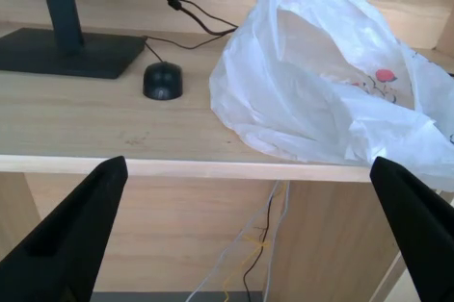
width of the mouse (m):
0.049
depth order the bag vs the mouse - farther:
mouse
